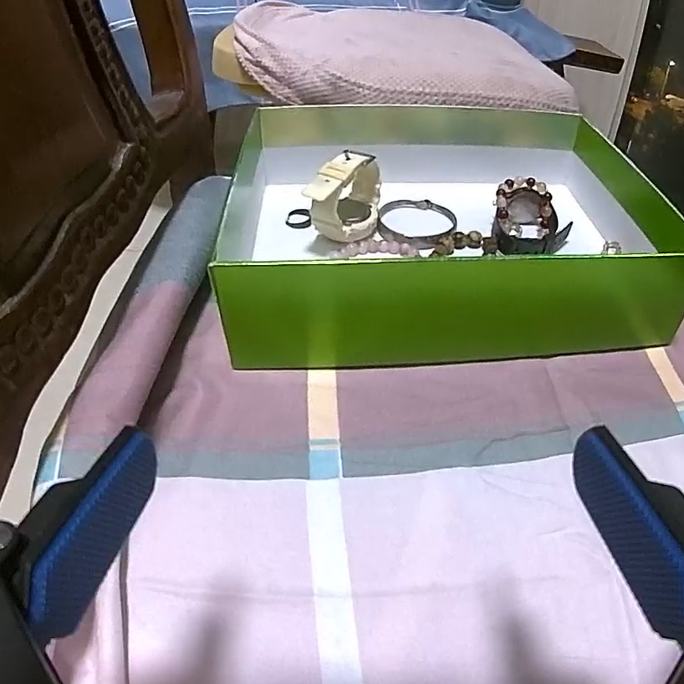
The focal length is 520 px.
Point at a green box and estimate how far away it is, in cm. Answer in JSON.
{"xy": [289, 313], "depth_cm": 24.6}
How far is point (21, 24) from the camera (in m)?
0.164
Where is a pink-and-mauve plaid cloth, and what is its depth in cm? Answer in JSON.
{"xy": [364, 588], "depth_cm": 18.3}
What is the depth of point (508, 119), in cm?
39.6
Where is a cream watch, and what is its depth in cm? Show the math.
Pixel: (354, 173)
Edges: (338, 242), (344, 151)
Span in the image = sqrt((344 - 338)^2 + (242 - 151)^2) = 91 px
Physical span ≈ 6.2 cm
Depth = focal length * physical span / span in the image = 520 * 6.2 / 91 = 35.4 cm
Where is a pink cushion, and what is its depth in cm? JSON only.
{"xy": [345, 56], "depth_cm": 46.6}
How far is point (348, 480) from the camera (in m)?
0.223
